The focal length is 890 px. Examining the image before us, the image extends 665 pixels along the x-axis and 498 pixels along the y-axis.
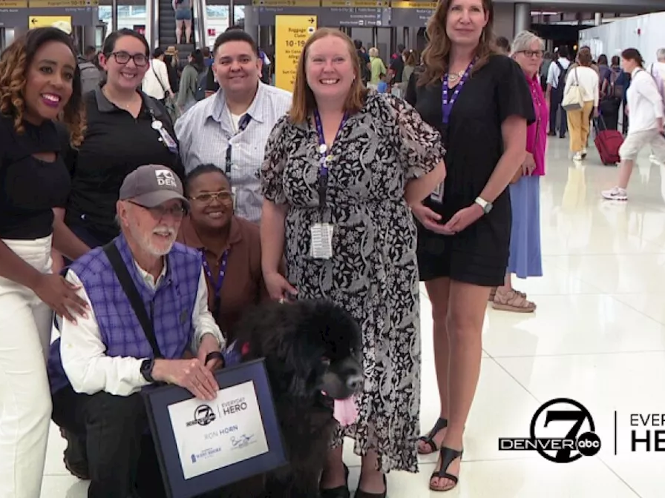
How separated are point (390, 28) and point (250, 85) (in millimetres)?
28349

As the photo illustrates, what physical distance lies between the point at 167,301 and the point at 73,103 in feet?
2.39

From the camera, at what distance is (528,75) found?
18.7 ft

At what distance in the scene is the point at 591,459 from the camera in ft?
11.9

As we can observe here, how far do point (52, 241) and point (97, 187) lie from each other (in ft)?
1.49

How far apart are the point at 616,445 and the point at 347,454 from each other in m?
1.12

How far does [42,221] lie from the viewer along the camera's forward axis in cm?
264

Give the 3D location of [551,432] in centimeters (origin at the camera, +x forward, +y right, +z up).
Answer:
(394, 95, -80)

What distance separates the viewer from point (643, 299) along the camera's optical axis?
20.1 ft

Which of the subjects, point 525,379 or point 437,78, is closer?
point 437,78

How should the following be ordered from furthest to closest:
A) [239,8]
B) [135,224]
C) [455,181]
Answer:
[239,8], [455,181], [135,224]

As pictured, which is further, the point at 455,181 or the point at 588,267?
the point at 588,267

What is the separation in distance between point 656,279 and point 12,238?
5300 mm

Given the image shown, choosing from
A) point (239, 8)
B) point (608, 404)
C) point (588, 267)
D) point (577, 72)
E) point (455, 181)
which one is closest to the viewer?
point (455, 181)

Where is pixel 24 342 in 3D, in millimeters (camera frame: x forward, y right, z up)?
(2603, -917, -277)

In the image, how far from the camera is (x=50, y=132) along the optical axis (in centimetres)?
263

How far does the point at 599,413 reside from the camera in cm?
409

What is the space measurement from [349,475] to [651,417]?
149 cm

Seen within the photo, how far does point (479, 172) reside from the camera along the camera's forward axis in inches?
131

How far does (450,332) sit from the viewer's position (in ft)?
11.4

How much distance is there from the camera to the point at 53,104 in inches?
101

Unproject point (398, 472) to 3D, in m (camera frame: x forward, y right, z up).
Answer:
(3.50, 0.26, -0.87)

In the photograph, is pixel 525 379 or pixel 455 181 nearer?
pixel 455 181
